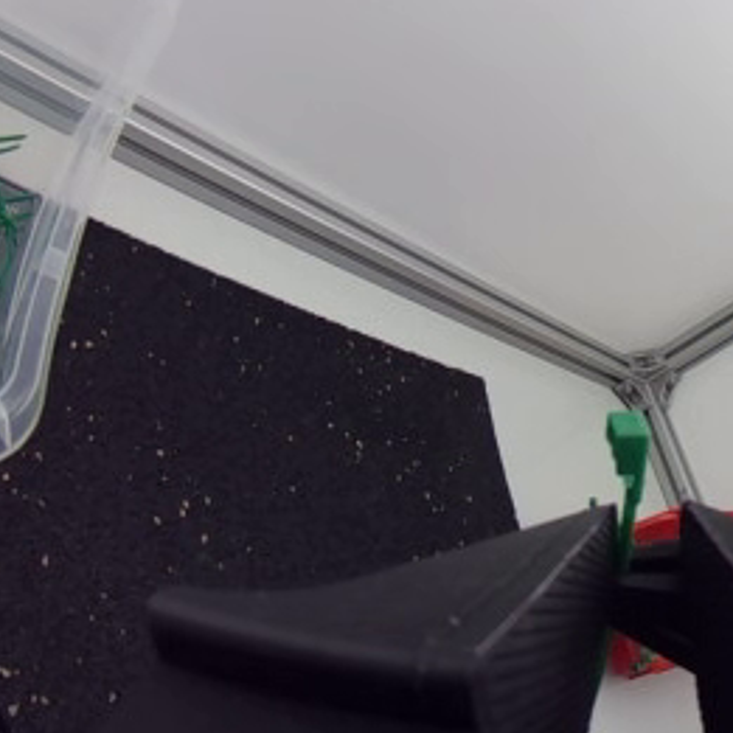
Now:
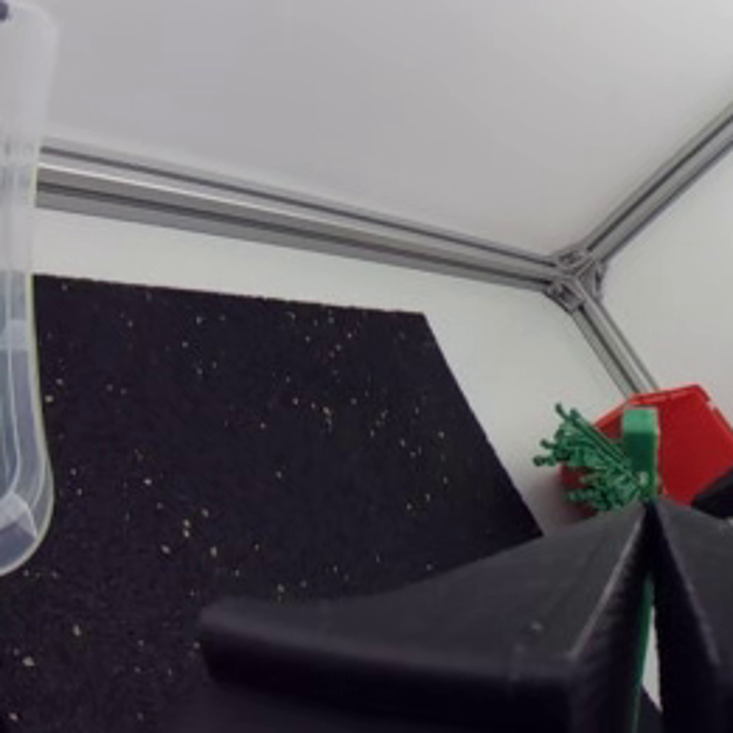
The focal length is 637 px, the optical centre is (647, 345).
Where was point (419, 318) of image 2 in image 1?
[478, 382]
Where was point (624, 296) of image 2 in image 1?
[693, 413]
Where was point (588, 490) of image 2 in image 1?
hidden
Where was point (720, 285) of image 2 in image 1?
out of view
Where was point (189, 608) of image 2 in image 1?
[162, 581]
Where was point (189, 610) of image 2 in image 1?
[160, 584]
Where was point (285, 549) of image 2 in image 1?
[275, 560]
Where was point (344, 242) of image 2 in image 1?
[422, 290]
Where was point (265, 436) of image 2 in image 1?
[290, 449]
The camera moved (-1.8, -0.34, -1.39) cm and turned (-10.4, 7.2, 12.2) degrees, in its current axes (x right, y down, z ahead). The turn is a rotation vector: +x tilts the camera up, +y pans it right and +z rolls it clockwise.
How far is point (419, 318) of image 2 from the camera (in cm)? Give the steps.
Match in image 1: (478, 382)
Lens distortion: too large to triangulate
Estimated depth: about 62.1 cm
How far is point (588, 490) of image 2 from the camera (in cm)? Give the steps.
Match in image 1: hidden, so can't triangulate
Estimated depth: about 51.3 cm
